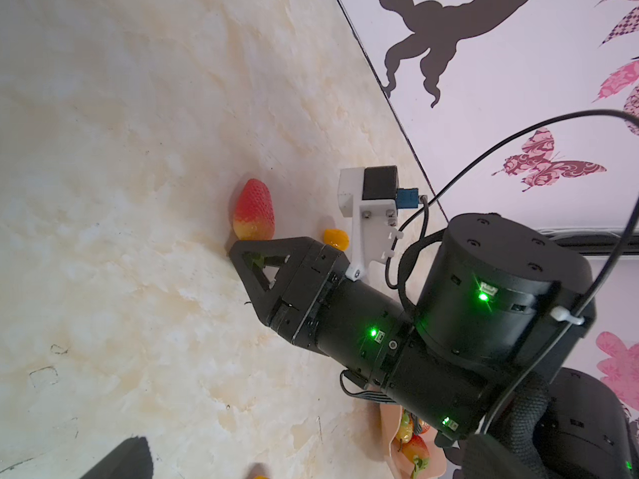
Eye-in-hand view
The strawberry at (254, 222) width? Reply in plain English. About 0.033 meters.
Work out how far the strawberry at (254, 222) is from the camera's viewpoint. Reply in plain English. 0.277 meters or so.
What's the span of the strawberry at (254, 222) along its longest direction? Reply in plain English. It measures roughly 0.053 meters.
